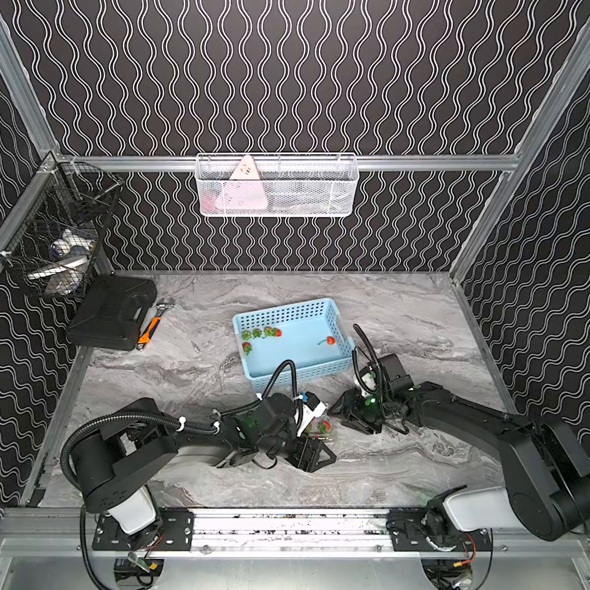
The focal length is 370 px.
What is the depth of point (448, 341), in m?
1.055
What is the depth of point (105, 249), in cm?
119.8
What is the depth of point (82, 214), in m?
0.939
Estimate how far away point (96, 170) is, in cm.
94.3
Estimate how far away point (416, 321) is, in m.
1.109
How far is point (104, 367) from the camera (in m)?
1.004
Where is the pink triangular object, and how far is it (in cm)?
(245, 190), 87.5 cm
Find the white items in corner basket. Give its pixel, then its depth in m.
(72, 252), 0.882 m
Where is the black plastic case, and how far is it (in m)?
(111, 312), 1.051 m
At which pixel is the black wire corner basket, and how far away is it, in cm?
(62, 219), 102.0 cm
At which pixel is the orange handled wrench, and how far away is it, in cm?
(163, 305), 112.5 cm
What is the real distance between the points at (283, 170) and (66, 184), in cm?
57.1
